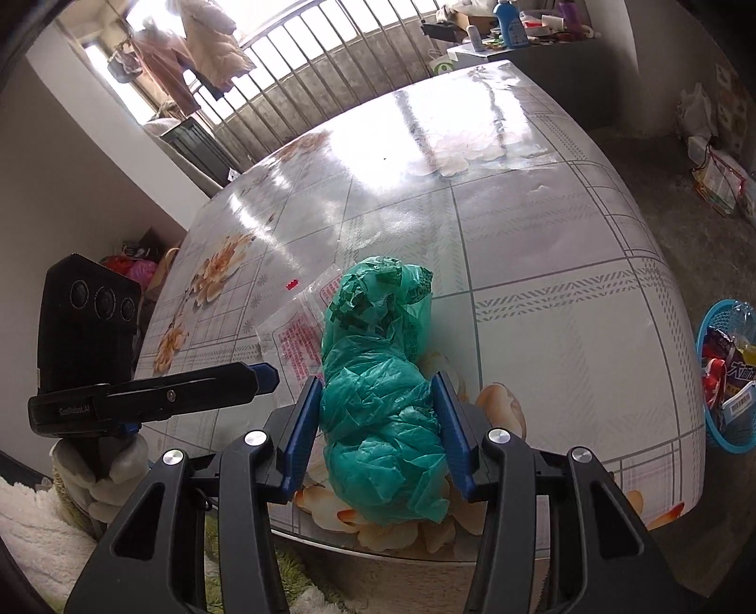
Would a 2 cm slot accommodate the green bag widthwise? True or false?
False

